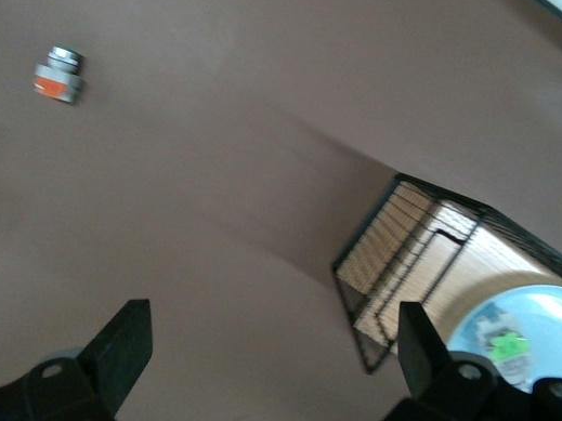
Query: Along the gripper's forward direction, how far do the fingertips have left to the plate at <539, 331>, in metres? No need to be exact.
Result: 0.22 metres ahead.
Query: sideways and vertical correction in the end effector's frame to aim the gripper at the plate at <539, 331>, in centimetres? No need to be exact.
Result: The gripper should go 23 centimetres to the right and 11 centimetres down.
